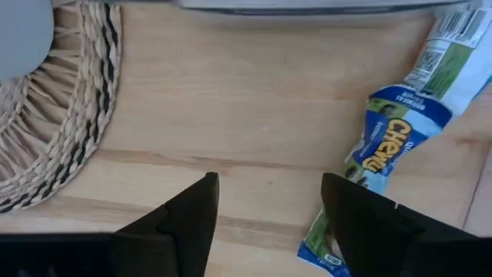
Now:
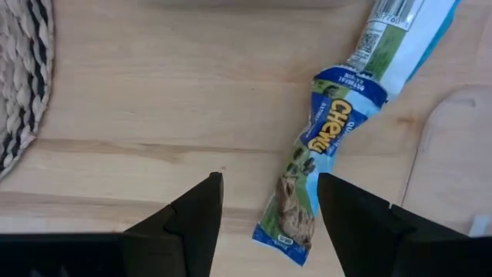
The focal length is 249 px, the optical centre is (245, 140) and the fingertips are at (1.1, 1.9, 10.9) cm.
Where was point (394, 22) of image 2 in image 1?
[459, 40]
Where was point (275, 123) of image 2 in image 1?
[325, 140]
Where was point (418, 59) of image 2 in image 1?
[487, 77]
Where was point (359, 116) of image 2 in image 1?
[419, 136]
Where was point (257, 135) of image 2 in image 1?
[306, 151]
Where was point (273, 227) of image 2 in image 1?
[320, 245]
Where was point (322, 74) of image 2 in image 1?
[378, 93]
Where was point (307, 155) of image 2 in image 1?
[361, 173]
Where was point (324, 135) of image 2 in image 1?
[381, 154]
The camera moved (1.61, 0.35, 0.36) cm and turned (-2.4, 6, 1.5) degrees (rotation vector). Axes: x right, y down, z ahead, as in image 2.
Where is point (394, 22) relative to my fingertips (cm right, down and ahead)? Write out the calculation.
Match in image 1: (459, 40)
Lens distortion: small
Corrected for the turn = (459, 40) rotated by (2.4, -6, -1.5) degrees = (418, 31)
Shift in x = 418 - 394 = 24 px
Pixels from centre = 418 - 245 = 173 px
Depth = (focal length * move right - pixels from centre * move ahead) / shift = (249 * 1.61 - 173 * 0.36) / 24 = (400.89 - 62.28) / 24 = 338.61 / 24 = 14.1 cm
Right of the camera: about 8.6 cm
Down from the camera: about -6.7 cm
Offset = (right, down, depth) - fingertips = (8.6, -6.7, 14.1) - (1.1, 1.9, 10.9) = (7.5, -8.6, 3.2) cm
Between the fingers? no
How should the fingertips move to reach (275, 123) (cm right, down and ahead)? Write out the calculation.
Match in image 1: (325, 140)
Lens distortion: small
Corrected for the turn = (325, 140) rotated by (2.4, -6, -1.5) degrees = (297, 128)
Shift in x = 297 - 275 = 22 px
Pixels from centre = 297 - 245 = 52 px
Depth = (focal length * move right - pixels from centre * move ahead) / shift = (249 * 1.61 - 52 * 0.36) / 22 = (400.89 - 18.72) / 22 = 382.17 / 22 = 17.4 cm
Right of the camera = (x - centre x) * depth / focal length = (275 - 245) * 17.4 / 249 = 2.1 cm
Down from the camera = (y - centre y) * depth / focal length = (123 - 140) * 17.4 / 249 = -1.2 cm
Offset = (right, down, depth) - fingertips = (2.1, -1.2, 17.4) - (1.1, 1.9, 10.9) = (1.0, -3.1, 6.5) cm
Between the fingers? no
